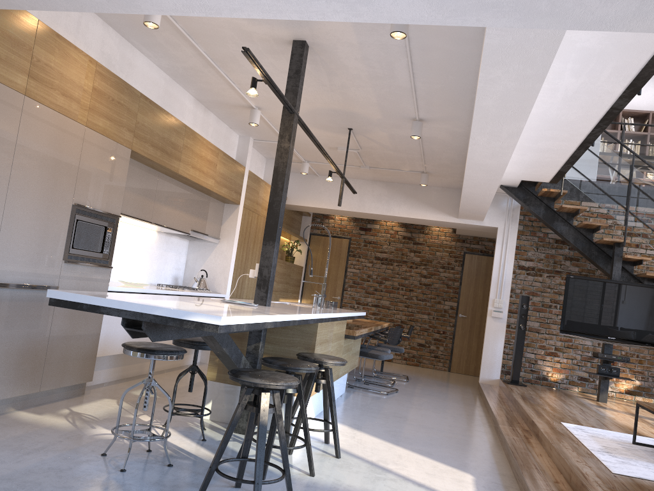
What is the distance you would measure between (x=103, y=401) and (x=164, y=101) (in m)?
2.75

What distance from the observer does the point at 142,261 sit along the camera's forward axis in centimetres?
612

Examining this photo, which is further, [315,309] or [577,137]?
[577,137]

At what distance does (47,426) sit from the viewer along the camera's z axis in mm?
3525

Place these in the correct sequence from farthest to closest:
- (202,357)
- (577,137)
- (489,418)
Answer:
(202,357) → (489,418) → (577,137)

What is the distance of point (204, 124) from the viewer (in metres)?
6.18

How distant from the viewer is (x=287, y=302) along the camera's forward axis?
5894mm

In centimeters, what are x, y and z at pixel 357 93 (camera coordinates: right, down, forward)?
(28, -144, 508)

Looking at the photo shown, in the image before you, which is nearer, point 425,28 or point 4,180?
point 4,180

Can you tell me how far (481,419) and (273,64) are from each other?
4.04 metres

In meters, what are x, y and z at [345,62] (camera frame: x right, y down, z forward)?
(0.15, -1.50, 4.45)

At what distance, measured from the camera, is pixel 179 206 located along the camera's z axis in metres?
5.96

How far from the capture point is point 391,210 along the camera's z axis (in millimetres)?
8608

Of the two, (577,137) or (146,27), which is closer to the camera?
(146,27)

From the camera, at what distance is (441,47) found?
13.0ft

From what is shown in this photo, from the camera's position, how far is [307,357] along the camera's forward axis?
3.76m

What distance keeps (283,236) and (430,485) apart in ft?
22.5

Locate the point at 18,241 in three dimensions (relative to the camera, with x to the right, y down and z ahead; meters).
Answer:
(-1.93, -0.08, 3.54)

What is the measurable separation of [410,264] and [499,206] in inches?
92.5

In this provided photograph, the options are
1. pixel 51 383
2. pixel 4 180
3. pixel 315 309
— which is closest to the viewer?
pixel 4 180

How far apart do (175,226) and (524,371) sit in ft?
17.1

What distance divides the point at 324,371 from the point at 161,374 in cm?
259

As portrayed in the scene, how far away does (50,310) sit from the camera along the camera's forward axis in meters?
3.90
